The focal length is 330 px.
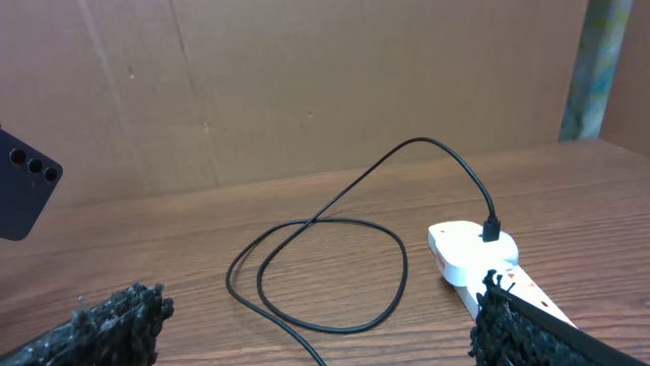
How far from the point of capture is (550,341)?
0.066 m

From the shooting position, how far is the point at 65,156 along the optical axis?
1.994ft

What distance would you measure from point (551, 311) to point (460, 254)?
3.07 inches

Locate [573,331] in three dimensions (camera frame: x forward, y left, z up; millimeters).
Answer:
(66, -51, -30)

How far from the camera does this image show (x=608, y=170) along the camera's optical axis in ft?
1.676

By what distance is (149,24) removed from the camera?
1.725 feet

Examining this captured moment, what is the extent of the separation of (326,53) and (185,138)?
0.297 meters

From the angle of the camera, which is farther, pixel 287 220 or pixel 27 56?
pixel 27 56

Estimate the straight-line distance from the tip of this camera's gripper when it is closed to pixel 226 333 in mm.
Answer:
266

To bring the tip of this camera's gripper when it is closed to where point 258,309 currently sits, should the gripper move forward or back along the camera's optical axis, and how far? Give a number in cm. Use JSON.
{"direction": "forward", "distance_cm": 22.6}

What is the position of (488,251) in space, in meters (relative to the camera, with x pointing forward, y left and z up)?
(0.294, -0.148, -0.063)

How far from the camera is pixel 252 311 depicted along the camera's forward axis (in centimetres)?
33.9

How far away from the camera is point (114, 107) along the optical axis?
57.6 centimetres

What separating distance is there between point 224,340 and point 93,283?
0.737 ft

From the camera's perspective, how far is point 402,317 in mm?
310

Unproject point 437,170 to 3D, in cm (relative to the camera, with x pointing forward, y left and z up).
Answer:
(58.6, -20.5, 2.0)

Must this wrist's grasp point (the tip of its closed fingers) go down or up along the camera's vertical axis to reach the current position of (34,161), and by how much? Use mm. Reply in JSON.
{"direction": "up", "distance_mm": 52}

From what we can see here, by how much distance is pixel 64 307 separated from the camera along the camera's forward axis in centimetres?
38.0

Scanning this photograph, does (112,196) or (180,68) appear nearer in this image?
(180,68)

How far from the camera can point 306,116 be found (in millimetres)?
598

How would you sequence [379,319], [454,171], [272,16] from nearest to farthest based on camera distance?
[379,319]
[272,16]
[454,171]

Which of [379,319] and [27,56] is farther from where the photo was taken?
[27,56]

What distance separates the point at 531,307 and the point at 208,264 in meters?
0.402

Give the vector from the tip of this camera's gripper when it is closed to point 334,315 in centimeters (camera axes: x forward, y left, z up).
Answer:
(22.7, -1.2, -9.6)

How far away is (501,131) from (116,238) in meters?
0.696

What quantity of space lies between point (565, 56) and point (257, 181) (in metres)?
0.596

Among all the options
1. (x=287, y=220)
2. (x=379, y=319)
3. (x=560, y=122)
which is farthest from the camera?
(x=560, y=122)
